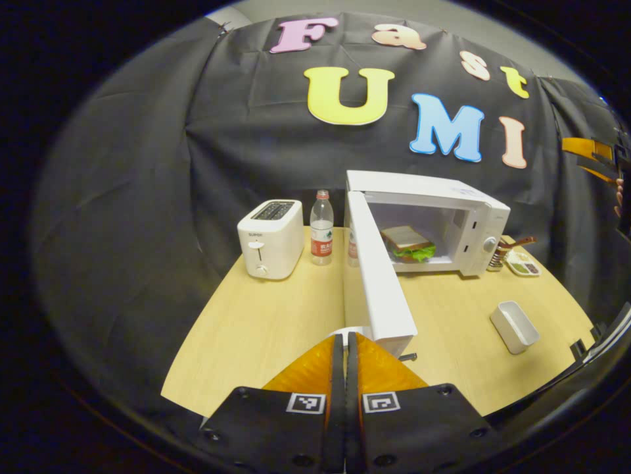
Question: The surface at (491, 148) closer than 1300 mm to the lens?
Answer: yes

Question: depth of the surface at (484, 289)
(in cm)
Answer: It's roughly 45 cm from the lens.

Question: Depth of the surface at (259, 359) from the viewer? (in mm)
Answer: Maybe 325 mm.

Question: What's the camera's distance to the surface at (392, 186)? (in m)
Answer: Looks like 0.48 m.

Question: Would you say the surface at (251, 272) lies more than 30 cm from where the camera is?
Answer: yes

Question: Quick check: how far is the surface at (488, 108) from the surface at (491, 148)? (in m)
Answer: Around 0.23 m.

